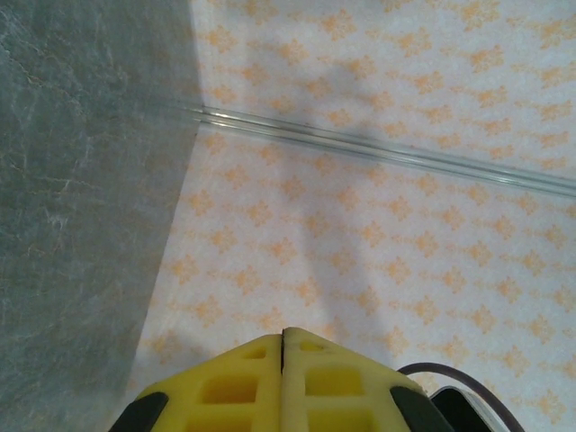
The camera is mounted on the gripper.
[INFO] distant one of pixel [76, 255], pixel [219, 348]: Pixel [219, 348].
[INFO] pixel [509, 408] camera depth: 0.670 m.
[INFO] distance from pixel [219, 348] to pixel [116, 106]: 0.466 m.
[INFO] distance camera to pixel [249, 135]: 0.799 m.
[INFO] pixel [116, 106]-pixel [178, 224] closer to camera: Pixel [116, 106].
